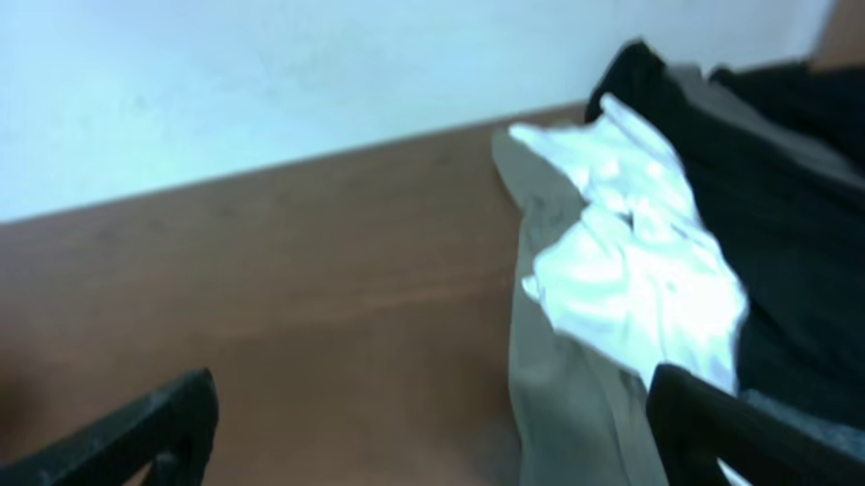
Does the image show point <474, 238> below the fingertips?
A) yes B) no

B) no

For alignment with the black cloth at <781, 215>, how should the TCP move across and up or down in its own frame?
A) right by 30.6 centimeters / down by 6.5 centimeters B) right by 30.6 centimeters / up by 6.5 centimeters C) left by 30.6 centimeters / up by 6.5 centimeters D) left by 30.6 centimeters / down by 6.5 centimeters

A) right by 30.6 centimeters / down by 6.5 centimeters

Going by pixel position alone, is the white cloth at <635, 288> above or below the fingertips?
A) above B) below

A) above

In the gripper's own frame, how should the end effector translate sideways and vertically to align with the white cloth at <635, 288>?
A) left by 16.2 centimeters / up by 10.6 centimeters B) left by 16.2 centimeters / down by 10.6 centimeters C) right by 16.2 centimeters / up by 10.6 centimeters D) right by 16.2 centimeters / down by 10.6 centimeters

D) right by 16.2 centimeters / down by 10.6 centimeters

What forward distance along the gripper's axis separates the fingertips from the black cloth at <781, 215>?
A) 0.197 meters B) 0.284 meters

B) 0.284 meters

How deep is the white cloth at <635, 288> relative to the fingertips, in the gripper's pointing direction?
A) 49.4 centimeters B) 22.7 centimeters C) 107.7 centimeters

B) 22.7 centimeters

